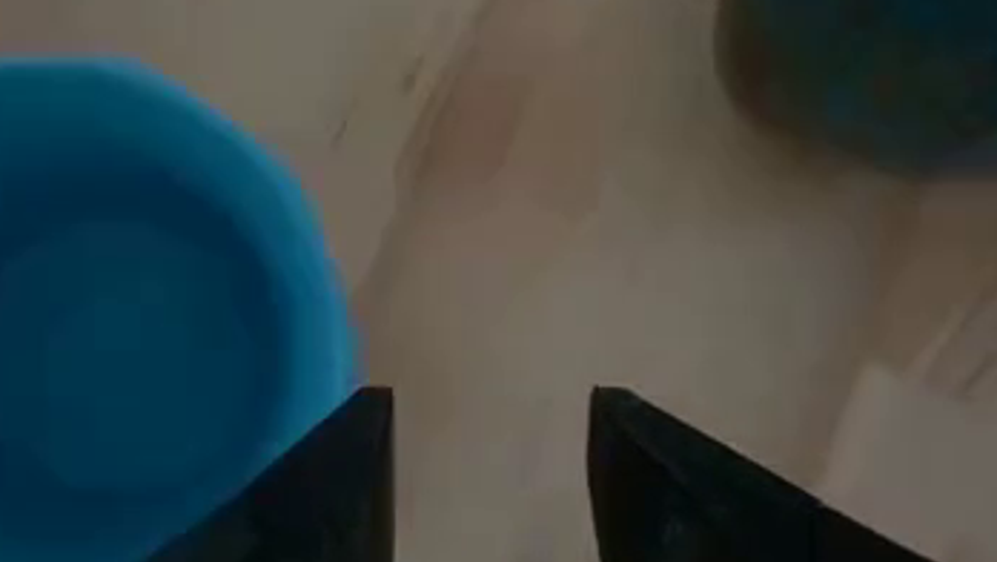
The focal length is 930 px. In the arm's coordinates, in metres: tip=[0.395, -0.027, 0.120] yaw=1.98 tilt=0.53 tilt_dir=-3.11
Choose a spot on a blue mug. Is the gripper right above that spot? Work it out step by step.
Blue mug: at (15, 328)
Where the gripper would land: (358, 424)
Offset right in the picture ~ -0.080 m
Offset up in the picture ~ 0.022 m
Picture right, in the arm's axes = (cos(yaw), sin(yaw)) = (cos(1.98), sin(1.98)) = (-0.398, 0.917)
Picture up, in the arm's axes = (-sin(yaw), cos(yaw)) = (-0.917, -0.398)
Move = offset right * picture right + offset up * picture up = -0.080 * (-0.398, 0.917) + 0.022 * (-0.917, -0.398) = (0.012, -0.082) m
New position = tip + move = (0.395, -0.027) + (0.012, -0.082) = (0.407, -0.109) m
Length of the move = sqrt(0.012**2 + (-0.082)**2) = 0.083 m
Lined up (within 0.02 m)? 0.083 >= 0.02, so no
